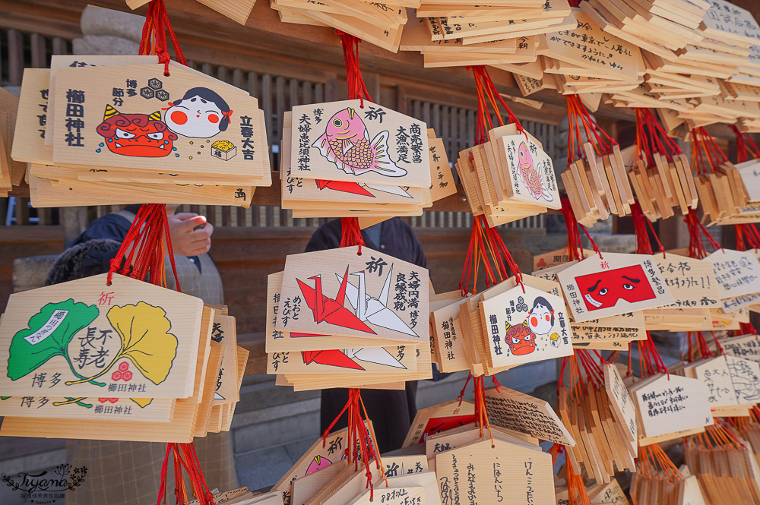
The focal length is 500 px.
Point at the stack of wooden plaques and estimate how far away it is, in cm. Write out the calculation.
Location: (137, 134)
Endpoints: (16, 122), (267, 147)
Size in pixels = √((267 − 16)² + (147 − 122)²) = 252 px
Real size ≈ 17.9 cm
Distance from the camera = focal length × real size / size in pixels = 500 × 17.9 / 252 = 35.5 cm
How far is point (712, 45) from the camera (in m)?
0.645
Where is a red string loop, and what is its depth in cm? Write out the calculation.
Location: (353, 68)
Endpoints: (345, 33), (362, 108)
Size in pixels = √((362 − 345)² + (108 − 33)²) = 77 px
Real size ≈ 7.2 cm
Distance from the camera = focal length × real size / size in pixels = 500 × 7.2 / 77 = 46.8 cm
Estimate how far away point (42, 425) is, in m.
0.346
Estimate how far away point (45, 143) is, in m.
0.328
